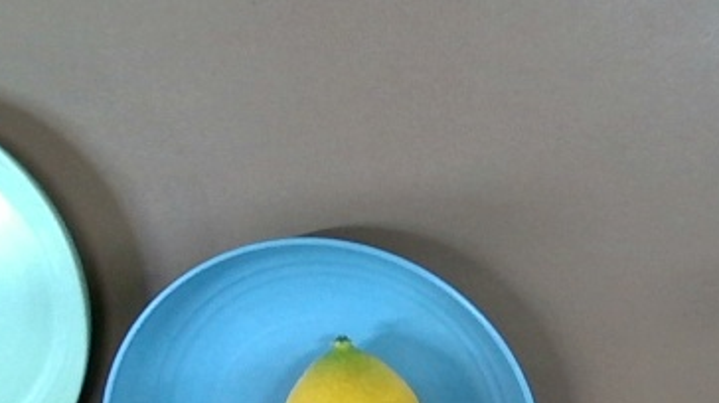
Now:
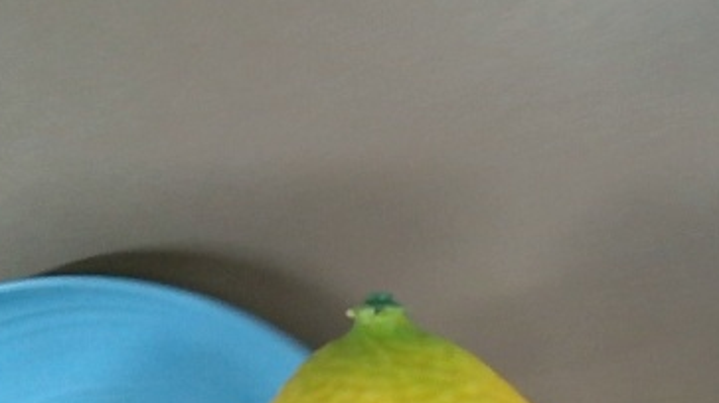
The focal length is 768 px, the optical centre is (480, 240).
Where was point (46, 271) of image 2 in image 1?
[303, 234]
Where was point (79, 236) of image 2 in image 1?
[319, 213]
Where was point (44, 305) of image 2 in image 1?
[298, 257]
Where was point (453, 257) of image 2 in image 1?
[576, 244]
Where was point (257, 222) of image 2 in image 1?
[438, 210]
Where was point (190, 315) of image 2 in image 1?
[393, 270]
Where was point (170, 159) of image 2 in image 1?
[383, 163]
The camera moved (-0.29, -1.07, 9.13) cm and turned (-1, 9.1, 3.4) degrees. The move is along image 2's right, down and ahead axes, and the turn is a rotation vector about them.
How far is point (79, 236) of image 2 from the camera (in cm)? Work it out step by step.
In image 1: (319, 213)
Lens distortion: small
Corrected for the turn = (319, 213) rotated by (1, -9.1, -3.4) degrees = (184, 212)
Shift in x = 184 − 79 = 105 px
Pixels from centre = 184 − 480 = -296 px
Depth = (focal length × move right − pixels from centre × move ahead) / shift = (768 × (-0.29) − (-296) × 9.13) / 105 = (-222.72 − (-2702.48)) / 105 = 2479.76 / 105 = 23.6 cm
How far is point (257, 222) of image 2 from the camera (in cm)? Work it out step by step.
In image 1: (438, 210)
Lens distortion: small
Corrected for the turn = (438, 210) rotated by (1, -9.1, -3.4) degrees = (311, 202)
Shift in x = 311 − 257 = 54 px
Pixels from centre = 311 − 480 = -169 px
Depth = (focal length × move right − pixels from centre × move ahead) / shift = (768 × (-0.29) − (-169) × 9.13) / 54 = (-222.72 − (-1542.97)) / 54 = 1320.25 / 54 = 24.4 cm
